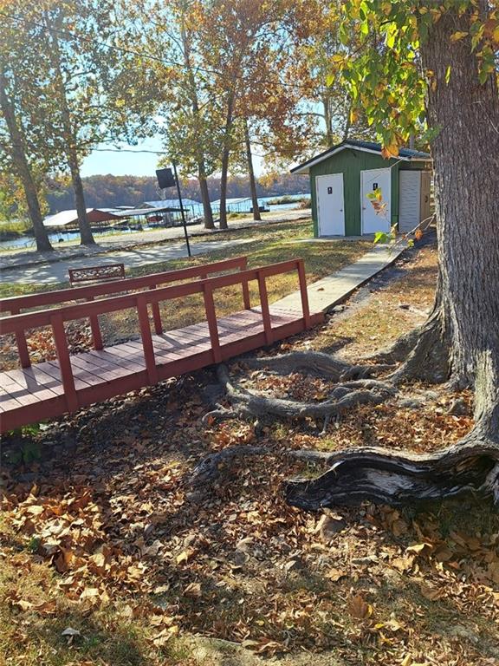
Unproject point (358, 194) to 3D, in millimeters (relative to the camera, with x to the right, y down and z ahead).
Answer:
(4083, -5189, 18391)

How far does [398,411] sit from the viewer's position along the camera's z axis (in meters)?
4.58

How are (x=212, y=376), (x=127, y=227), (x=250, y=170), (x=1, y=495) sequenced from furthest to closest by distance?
1. (x=127, y=227)
2. (x=250, y=170)
3. (x=212, y=376)
4. (x=1, y=495)

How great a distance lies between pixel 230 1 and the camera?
25688 millimetres

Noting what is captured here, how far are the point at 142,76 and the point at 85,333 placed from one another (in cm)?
2108

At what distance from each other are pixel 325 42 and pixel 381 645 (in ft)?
107

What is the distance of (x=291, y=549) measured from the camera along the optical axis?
335 centimetres

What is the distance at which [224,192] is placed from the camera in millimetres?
31516

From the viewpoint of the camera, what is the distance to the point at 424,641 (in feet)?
8.39

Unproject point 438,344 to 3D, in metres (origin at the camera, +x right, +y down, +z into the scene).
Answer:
(1.88, 0.12, 4.86)

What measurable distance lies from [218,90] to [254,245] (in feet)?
45.8

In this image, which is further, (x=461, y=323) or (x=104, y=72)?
(x=104, y=72)

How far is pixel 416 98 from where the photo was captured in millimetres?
4281

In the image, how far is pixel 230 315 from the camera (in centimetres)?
786

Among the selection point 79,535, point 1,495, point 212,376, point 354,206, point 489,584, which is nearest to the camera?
point 489,584

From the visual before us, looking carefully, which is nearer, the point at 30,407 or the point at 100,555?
the point at 100,555

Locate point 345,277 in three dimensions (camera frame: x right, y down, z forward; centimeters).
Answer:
(212, -122, 1084)

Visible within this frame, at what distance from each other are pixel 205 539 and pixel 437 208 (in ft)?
11.2

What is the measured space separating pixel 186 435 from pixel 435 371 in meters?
2.60

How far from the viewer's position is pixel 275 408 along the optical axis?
496cm

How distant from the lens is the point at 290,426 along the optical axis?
4.84 meters

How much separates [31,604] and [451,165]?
4.37 m

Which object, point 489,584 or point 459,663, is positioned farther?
point 489,584
